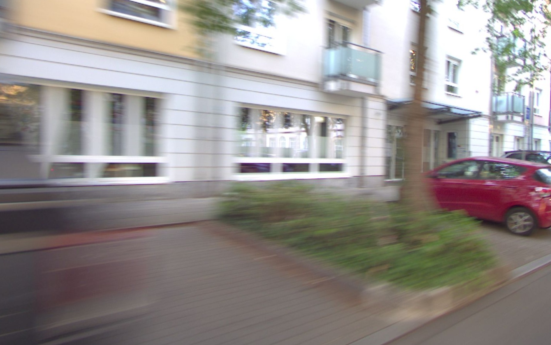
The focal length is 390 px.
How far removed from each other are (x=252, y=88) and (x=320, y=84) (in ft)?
8.32

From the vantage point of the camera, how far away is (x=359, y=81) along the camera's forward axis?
11.6m

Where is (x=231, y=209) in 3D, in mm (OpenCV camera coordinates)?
(-745, 606, 6679)

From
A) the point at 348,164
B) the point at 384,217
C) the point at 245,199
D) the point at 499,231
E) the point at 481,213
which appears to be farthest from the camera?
the point at 348,164

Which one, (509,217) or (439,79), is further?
(439,79)

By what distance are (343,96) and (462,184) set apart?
201 inches

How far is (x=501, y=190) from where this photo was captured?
795 centimetres

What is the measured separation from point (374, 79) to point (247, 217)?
751 centimetres

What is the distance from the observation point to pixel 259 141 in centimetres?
1074

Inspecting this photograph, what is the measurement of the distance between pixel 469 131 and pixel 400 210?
15.1 m

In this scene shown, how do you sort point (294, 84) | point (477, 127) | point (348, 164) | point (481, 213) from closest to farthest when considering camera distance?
1. point (481, 213)
2. point (294, 84)
3. point (348, 164)
4. point (477, 127)

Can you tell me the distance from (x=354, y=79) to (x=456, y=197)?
4.58m

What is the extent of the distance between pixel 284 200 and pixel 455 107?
15357mm

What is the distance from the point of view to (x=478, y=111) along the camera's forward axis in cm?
1702

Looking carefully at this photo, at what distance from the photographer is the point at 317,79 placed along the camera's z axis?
38.5 feet

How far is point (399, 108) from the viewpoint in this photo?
15.9m

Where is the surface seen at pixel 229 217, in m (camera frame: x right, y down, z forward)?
(-0.80, 0.75, 6.72)

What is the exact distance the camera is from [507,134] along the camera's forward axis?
2051 centimetres

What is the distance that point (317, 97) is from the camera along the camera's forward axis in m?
11.8

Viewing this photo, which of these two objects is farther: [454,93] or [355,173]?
[454,93]

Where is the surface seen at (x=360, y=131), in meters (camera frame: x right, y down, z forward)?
(2.89, -1.33, 13.06)

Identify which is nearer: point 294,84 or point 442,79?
point 294,84

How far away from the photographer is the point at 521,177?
772 cm
